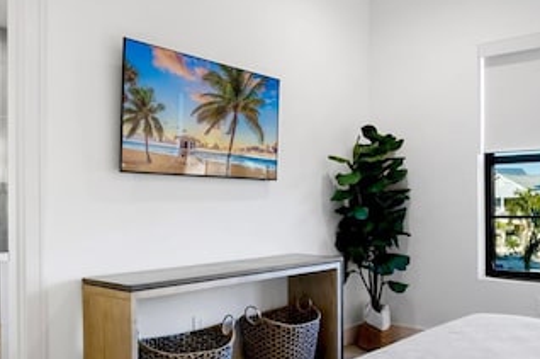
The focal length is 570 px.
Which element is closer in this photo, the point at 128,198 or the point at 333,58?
the point at 128,198

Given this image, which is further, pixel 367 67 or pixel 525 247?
pixel 367 67

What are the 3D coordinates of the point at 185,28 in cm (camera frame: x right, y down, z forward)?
(-48, -88, 343)

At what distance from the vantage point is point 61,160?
9.25ft

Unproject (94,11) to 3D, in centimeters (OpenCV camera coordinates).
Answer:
(-87, -84, 297)

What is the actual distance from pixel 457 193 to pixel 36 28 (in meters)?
2.98

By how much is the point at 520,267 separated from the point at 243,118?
7.40 feet

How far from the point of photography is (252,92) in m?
3.70

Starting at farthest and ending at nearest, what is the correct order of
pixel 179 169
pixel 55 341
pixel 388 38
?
pixel 388 38 > pixel 179 169 > pixel 55 341

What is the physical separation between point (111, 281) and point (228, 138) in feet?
4.03

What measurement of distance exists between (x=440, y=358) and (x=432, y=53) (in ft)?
10.0

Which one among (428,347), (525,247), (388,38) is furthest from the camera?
(388,38)

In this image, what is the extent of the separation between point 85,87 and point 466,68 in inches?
107

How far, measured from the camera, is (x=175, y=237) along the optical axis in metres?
3.30

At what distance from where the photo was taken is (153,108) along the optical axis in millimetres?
3158

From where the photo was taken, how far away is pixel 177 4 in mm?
3386

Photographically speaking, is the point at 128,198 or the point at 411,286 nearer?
the point at 128,198

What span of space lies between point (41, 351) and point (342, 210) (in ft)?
7.89

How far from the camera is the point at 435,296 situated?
14.0 ft

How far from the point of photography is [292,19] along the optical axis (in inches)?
163

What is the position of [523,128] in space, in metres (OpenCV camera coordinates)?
(1.81, -0.36, 3.94)

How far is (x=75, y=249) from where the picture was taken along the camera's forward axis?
2.84 metres

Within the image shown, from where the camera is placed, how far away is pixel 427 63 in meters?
4.41
